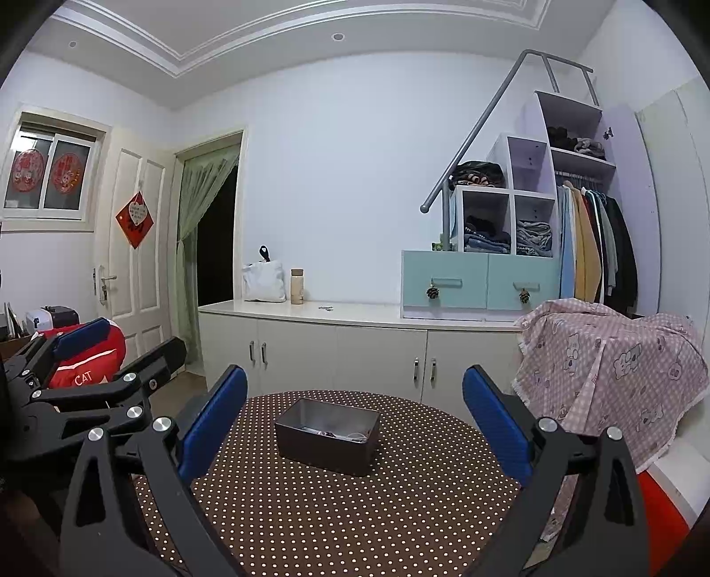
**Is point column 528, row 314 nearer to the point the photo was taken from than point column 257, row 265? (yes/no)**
Yes.

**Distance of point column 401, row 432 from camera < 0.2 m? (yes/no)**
No.

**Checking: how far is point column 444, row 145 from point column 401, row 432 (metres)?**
Approximately 1.49 m.

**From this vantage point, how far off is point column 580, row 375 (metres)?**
Approximately 0.56 m.

